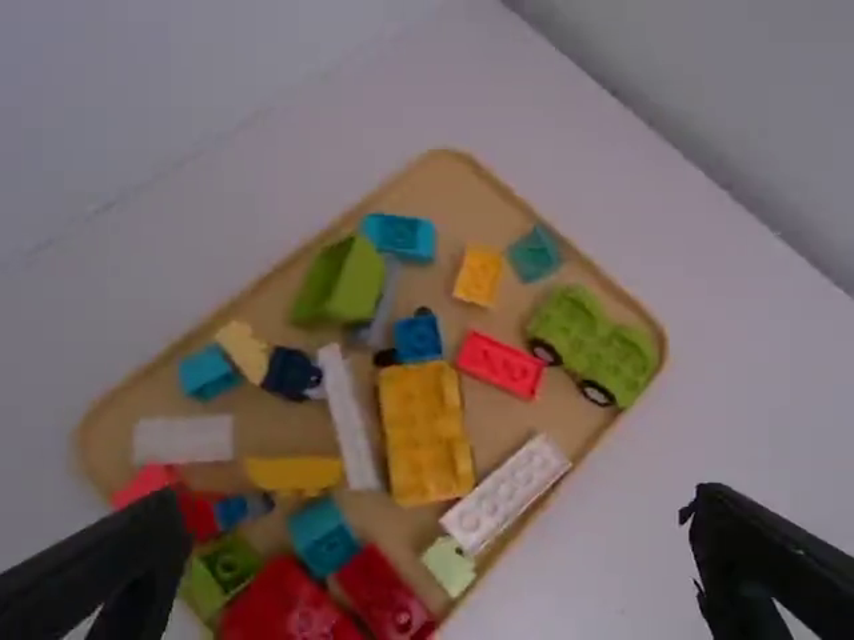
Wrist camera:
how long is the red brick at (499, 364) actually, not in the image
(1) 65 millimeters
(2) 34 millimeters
(1) 65 millimeters

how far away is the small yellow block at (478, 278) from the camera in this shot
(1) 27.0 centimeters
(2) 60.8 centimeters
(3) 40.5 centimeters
(3) 40.5 centimeters

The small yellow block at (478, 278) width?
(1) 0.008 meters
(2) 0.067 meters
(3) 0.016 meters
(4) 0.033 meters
(4) 0.033 meters

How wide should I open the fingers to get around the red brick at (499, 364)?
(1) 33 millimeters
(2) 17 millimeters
(1) 33 millimeters

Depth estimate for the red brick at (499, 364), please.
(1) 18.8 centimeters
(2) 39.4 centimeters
(2) 39.4 centimeters

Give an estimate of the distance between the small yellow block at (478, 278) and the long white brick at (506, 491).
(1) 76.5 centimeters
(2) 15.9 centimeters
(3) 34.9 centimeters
(2) 15.9 centimeters

